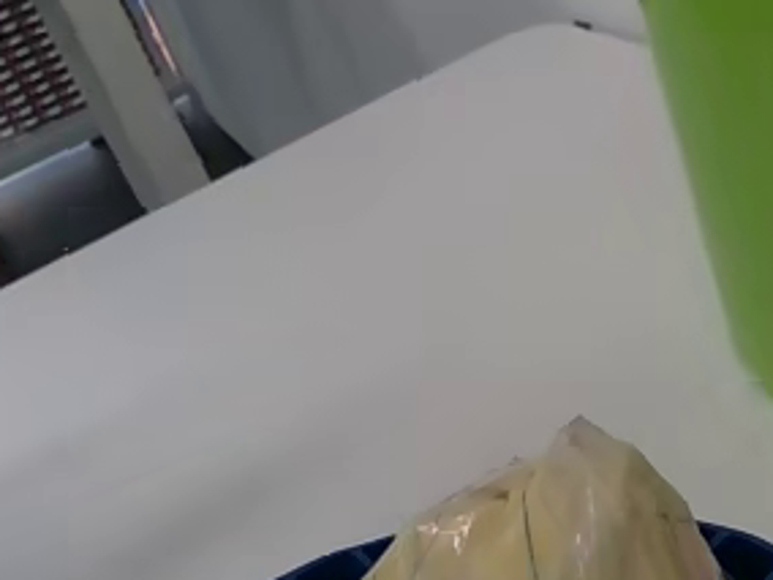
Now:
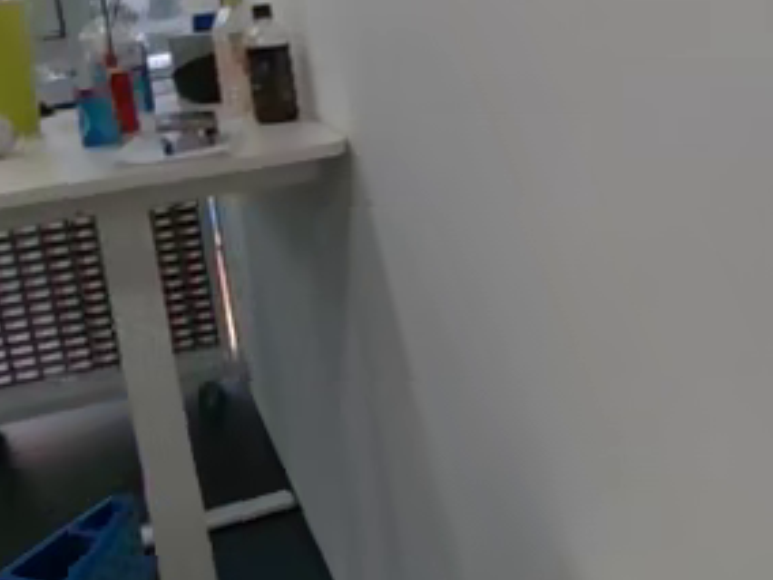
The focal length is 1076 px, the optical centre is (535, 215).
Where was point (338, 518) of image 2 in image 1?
hidden
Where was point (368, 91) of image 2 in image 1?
out of view
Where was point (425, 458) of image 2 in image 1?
[389, 15]
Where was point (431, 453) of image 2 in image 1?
[392, 3]
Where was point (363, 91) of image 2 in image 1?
out of view
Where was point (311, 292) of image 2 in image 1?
out of view
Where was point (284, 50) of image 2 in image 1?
out of view
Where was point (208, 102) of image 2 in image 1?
out of view
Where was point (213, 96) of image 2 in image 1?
out of view
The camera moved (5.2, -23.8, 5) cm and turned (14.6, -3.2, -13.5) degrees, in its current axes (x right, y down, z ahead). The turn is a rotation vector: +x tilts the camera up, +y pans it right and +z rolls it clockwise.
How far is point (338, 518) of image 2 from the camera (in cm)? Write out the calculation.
Same point in image 1: hidden, so can't triangulate
Estimated depth ~ 209.4 cm
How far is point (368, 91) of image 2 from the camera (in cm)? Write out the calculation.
Same point in image 1: out of view, so can't triangulate
Estimated depth ~ 131.0 cm
